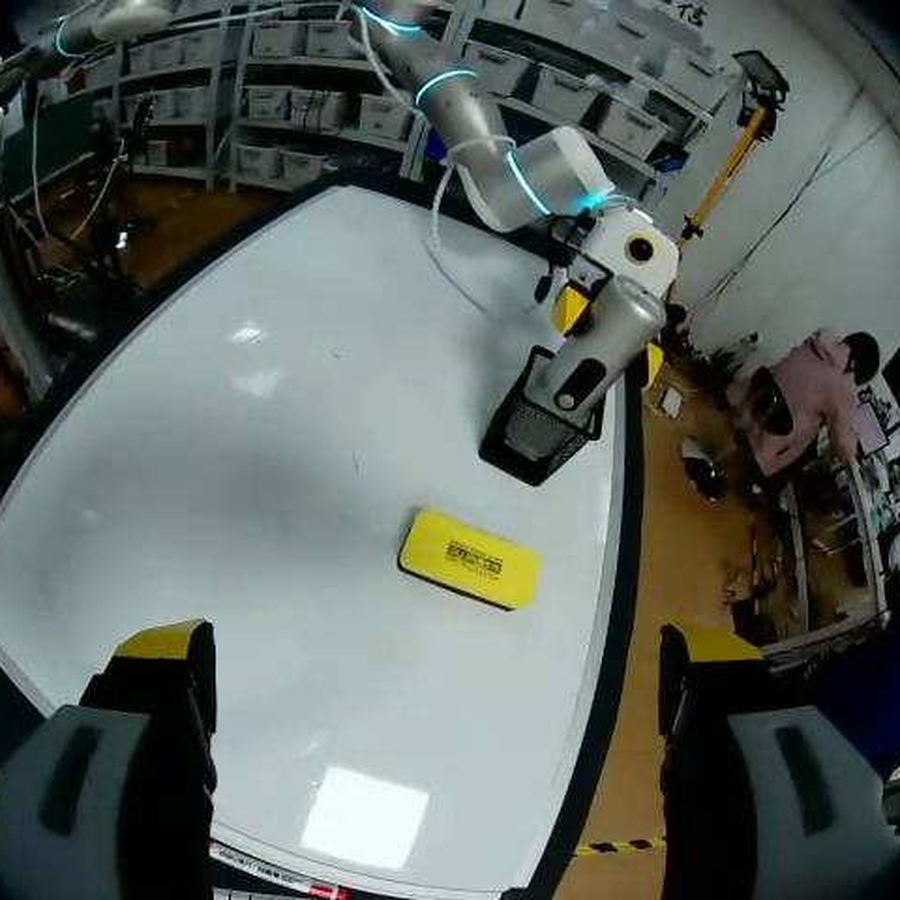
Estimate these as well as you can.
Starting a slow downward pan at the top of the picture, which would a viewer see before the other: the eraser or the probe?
the probe
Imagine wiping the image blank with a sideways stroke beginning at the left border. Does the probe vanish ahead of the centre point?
no
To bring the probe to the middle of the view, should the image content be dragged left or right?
left
